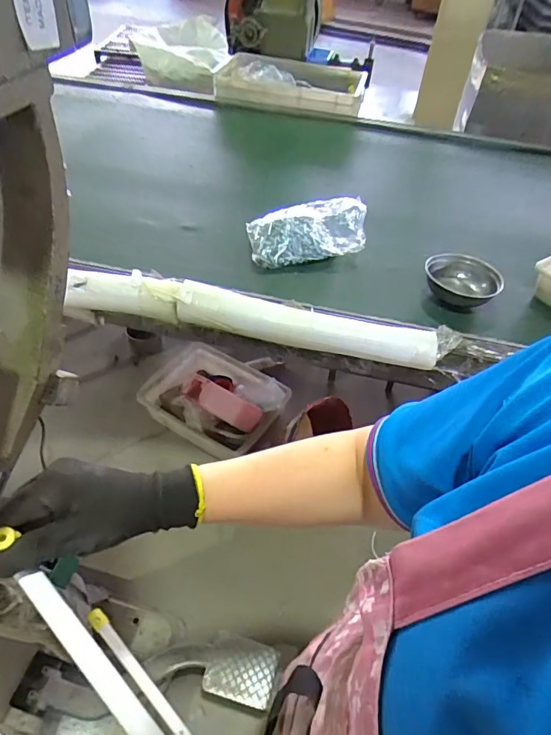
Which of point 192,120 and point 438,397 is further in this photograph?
point 192,120

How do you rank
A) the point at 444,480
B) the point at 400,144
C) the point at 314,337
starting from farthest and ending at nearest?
1. the point at 400,144
2. the point at 314,337
3. the point at 444,480

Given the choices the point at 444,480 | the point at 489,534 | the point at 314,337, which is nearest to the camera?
the point at 489,534

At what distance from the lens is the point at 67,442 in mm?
1641

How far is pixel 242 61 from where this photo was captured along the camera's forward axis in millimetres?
1991

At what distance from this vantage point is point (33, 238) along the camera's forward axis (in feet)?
0.861

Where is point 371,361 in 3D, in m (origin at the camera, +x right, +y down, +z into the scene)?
(0.185, -0.011, 0.904)

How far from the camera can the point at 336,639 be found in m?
0.472

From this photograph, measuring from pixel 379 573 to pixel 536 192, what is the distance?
1.571m

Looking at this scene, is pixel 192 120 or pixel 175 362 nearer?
pixel 192 120

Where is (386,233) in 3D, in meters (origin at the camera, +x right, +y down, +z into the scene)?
(0.342, -0.414, 1.450)

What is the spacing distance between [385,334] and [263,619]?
95.2 cm

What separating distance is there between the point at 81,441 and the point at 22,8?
1.648 m

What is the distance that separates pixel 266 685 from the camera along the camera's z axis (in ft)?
3.554

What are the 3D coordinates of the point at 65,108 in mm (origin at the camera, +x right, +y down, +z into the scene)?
(-599, -740, 1344)

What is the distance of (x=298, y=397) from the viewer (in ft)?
6.758

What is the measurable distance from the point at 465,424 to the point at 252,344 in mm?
713

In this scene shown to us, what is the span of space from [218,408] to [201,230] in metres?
0.760

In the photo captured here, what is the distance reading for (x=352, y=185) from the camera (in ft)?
5.096

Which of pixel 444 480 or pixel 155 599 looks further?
pixel 155 599

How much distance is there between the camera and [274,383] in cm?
181.1

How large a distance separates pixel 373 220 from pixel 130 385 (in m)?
1.143

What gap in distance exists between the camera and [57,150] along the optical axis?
24.4 cm
